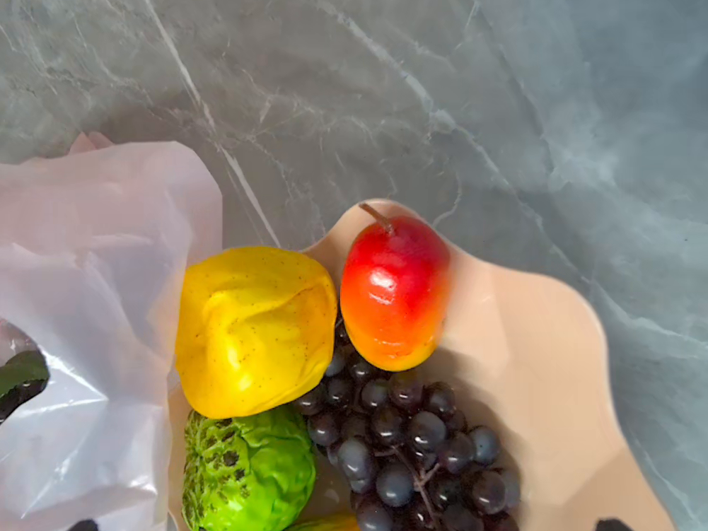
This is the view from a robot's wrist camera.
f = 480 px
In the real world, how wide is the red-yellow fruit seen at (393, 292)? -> The red-yellow fruit seen at (393, 292) is roughly 47 millimeters across.
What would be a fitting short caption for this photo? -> Colourful fruit on a wavy tray
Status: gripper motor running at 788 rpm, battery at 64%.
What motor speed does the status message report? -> 788 rpm
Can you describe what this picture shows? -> A peach-coloured tray holding dark grapes and red, yellow and green fruit sits on a grey marbled surface beside a pale plastic bag.
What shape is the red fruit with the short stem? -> It is a rounded oval, like an egg.
